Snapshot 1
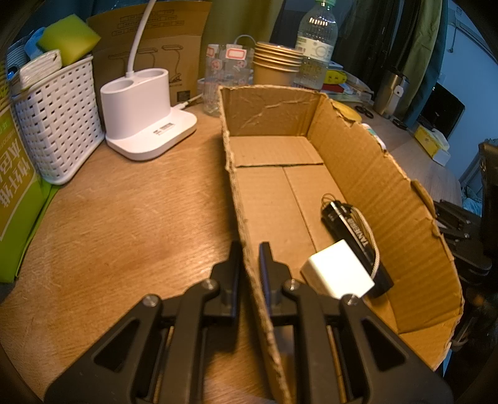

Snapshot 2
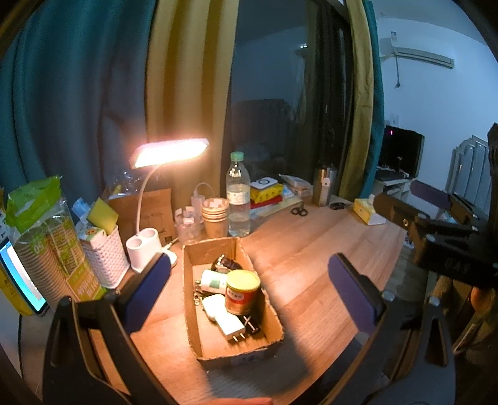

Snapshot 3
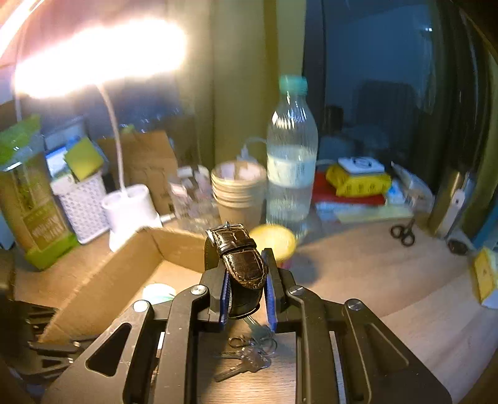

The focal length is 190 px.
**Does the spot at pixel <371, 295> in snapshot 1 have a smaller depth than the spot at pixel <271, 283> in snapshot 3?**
Nope

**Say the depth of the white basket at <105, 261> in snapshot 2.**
0.298 m

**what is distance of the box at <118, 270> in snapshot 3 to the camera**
0.184 m

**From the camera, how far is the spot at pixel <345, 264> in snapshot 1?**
0.109 m

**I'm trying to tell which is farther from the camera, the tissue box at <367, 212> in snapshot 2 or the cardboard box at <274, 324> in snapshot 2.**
The tissue box

